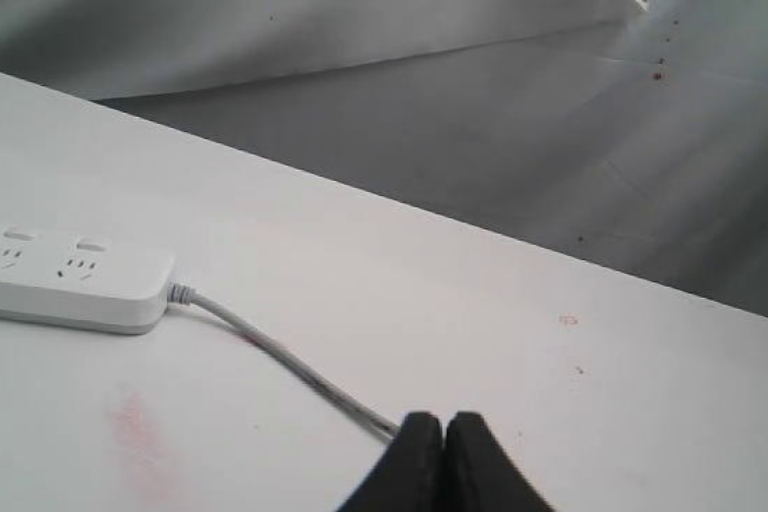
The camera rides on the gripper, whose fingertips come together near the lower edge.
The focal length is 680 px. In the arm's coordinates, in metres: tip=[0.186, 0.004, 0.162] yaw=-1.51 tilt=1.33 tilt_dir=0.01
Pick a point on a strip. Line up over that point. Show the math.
Strip: at (78, 283)
Going straight down, the gripper lands: below the image
Offset right in the image: about -0.175 m
Offset up in the image: about 0.265 m
Image right, in the arm's axes = (cos(yaw), sin(yaw)) = (cos(-1.51), sin(-1.51)) = (0.061, -0.998)
Image up, in the arm's axes = (-sin(yaw), cos(yaw)) = (0.998, 0.061)
Move = offset right * image right + offset up * image up = -0.175 * (0.061, -0.998) + 0.265 * (0.998, 0.061) = (0.254, 0.191) m
Goal = tip + move = (0.186, 0.004) + (0.254, 0.191) = (0.440, 0.195) m
Distance to move = sqrt(0.254^2 + 0.191^2) = 0.318 m
Already lined up (within 0.02 m)? 0.318 >= 0.02, so no
